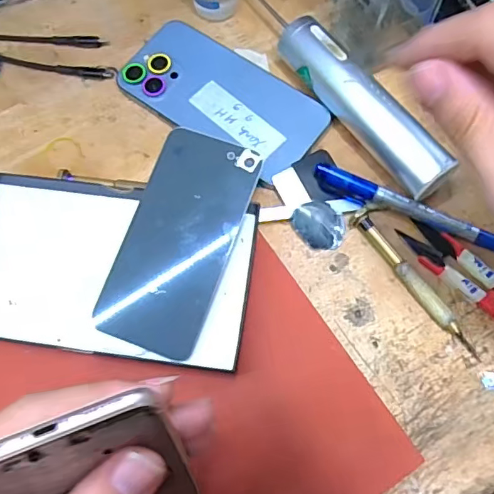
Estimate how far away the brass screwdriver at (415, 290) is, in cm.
29.8
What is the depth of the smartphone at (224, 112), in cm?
34.2
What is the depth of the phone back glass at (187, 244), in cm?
29.6
